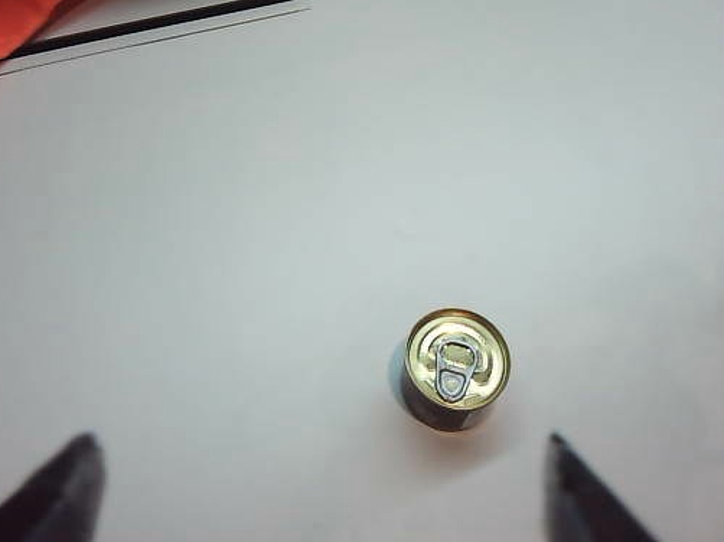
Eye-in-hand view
Would the carried can at 455,368 remain out ahead of the end effector after it moves 9.1 inches forward?
No
Which way is the carried can at 455,368 from the gripper, left or right?
Right
